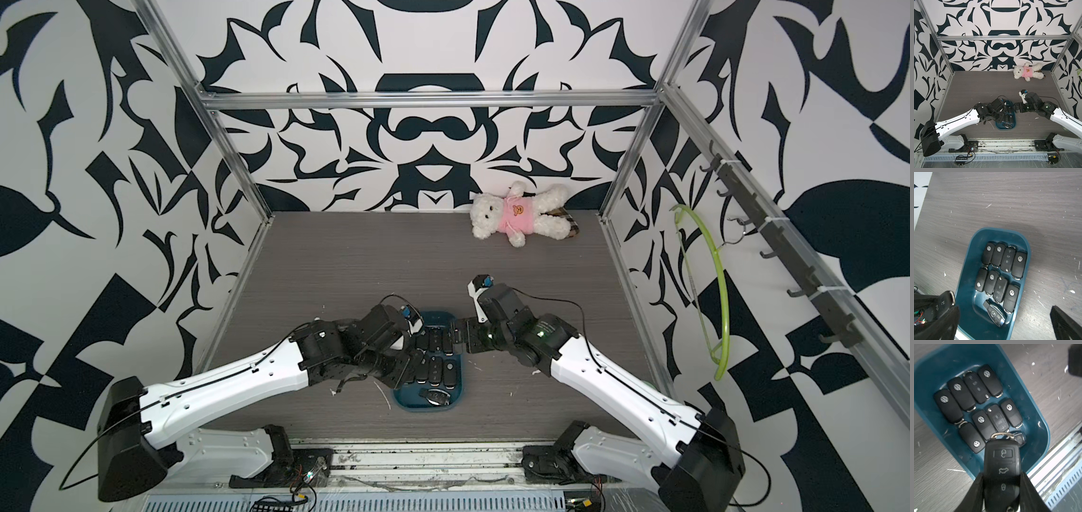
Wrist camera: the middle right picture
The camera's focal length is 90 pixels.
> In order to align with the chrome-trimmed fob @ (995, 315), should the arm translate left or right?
Left.
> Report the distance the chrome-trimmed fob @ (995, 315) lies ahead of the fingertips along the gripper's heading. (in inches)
About 3.8 inches.
